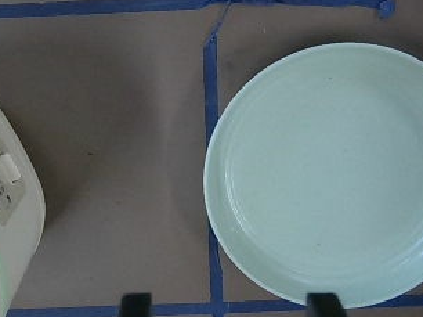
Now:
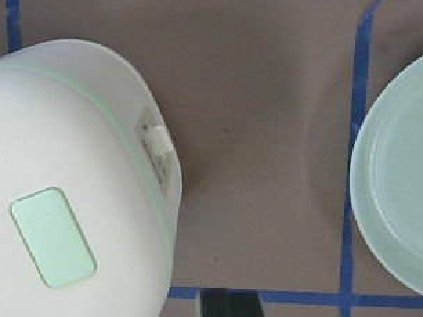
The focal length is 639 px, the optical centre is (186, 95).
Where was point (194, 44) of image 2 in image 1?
[51, 73]
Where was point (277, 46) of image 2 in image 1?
[130, 70]
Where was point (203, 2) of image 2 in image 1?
[57, 32]
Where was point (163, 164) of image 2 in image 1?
[9, 191]
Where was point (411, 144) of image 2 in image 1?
[261, 155]
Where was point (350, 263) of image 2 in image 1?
[219, 273]
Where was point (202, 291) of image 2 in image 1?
[80, 310]
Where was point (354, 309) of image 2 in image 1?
[227, 316]
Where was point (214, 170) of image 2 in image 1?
[82, 192]
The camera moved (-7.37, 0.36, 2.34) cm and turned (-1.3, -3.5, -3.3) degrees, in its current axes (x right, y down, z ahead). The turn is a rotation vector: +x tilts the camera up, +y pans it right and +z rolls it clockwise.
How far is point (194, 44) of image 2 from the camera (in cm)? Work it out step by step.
Match in image 1: (51, 73)
Lens distortion: small
Without the rotation = (51, 73) rotated by (1.3, 3.5, 3.3) degrees = (93, 52)
Shift in x = 93 - 194 = -101 px
Pixels from centre = 93 - 186 = -93 px
Depth = (focal length * move right - pixels from centre * move ahead) / shift = (639 * (-7.37) - (-93) * 2.34) / (-101) = (-4709.43 - (-217.62)) / (-101) = -4491.81 / (-101) = 44.5 cm
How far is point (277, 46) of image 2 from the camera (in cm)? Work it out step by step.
Match in image 1: (130, 70)
Lens distortion: small
Without the rotation = (130, 70) rotated by (1.3, 3.5, 3.3) degrees = (171, 54)
Shift in x = 171 - 277 = -106 px
Pixels from centre = 171 - 186 = -15 px
Depth = (focal length * move right - pixels from centre * move ahead) / shift = (639 * (-7.37) - (-15) * 2.34) / (-106) = (-4709.43 - (-35.1)) / (-106) = -4674.33 / (-106) = 44.1 cm
